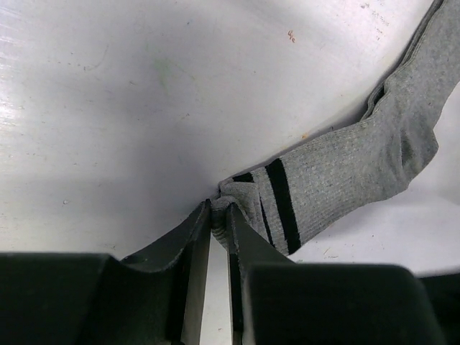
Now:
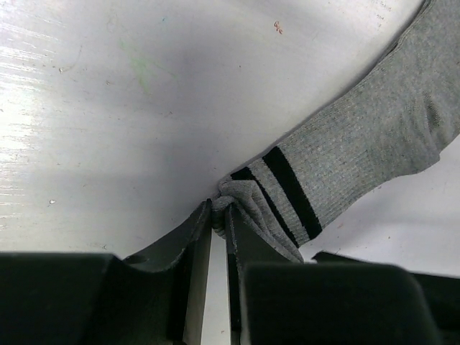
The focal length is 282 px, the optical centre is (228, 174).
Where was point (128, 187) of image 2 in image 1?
[141, 187]
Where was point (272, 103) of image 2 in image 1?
[281, 108]
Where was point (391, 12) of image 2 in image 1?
[389, 27]
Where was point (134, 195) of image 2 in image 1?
[147, 195]
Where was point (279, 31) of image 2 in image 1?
[292, 40]
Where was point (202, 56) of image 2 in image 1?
[221, 60]
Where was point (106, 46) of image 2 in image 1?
[131, 46]
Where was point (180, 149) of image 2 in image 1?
[194, 151]
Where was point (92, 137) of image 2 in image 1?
[111, 137]
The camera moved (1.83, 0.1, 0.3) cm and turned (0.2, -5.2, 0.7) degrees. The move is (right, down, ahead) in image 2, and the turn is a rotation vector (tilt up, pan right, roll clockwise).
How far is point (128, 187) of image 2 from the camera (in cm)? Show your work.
Same point in image 1: (141, 187)
Lens distortion: small
With the camera's turn undone = (141, 187) rotated by (-0.2, 5.2, -0.7) degrees = (168, 189)
Shift in x = 168 - 128 = 40 px
Pixels from centre = 168 - 228 = -60 px
Depth = (focal length · move right - pixels from centre · move ahead) / shift = (282 · 1.83 - (-60) · 0.3) / 40 = (516.06 - (-18)) / 40 = 534.06 / 40 = 13.4 cm
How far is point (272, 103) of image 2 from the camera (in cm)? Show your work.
Same point in image 1: (281, 108)
Lens distortion: small
With the camera's turn undone = (281, 108) rotated by (-0.2, 5.2, -0.7) degrees = (307, 107)
Shift in x = 307 - 272 = 35 px
Pixels from centre = 307 - 228 = 79 px
Depth = (focal length · move right - pixels from centre · move ahead) / shift = (282 · 1.83 - 79 · 0.3) / 35 = (516.06 - 23.7) / 35 = 492.36 / 35 = 14.1 cm
